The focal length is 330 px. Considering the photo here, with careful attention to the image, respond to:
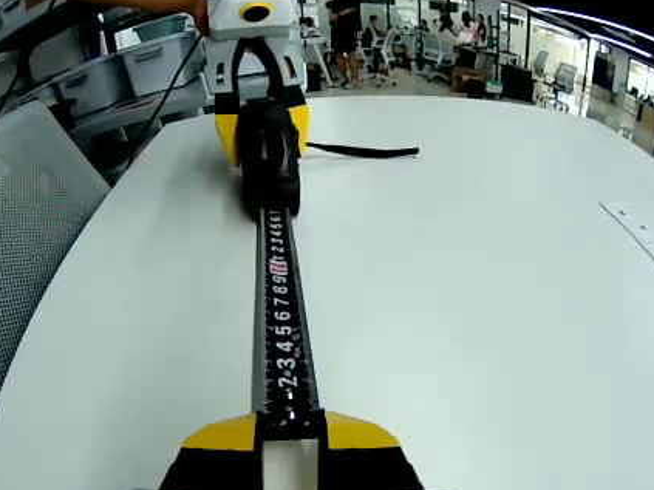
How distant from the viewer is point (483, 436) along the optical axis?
4.72 inches

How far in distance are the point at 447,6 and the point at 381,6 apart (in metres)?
1.199

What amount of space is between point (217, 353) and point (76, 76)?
149.6 cm

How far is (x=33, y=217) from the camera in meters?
0.232

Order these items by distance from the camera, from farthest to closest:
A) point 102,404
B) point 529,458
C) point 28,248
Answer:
point 28,248 → point 102,404 → point 529,458

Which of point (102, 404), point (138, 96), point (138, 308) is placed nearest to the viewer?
point (102, 404)

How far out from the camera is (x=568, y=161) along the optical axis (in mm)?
381

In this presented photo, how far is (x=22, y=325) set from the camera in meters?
0.188

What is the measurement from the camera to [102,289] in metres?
0.200

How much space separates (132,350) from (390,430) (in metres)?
0.148

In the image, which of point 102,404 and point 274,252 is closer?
point 102,404

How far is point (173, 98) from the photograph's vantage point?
3.178ft

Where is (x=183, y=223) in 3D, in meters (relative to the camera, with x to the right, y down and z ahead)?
(-0.124, -0.020, 0.264)

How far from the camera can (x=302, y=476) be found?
111 mm

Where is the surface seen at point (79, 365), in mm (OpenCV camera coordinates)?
(-149, 72, 146)

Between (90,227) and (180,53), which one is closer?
(90,227)

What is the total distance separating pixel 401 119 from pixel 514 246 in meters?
0.317

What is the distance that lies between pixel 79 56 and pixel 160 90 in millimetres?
1642

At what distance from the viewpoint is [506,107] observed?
2.014ft

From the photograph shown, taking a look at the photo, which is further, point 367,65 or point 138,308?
point 367,65

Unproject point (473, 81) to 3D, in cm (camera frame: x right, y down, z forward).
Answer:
(205.6, -224.9, 376.6)

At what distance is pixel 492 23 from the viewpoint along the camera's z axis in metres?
3.822

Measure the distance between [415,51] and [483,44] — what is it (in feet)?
3.785
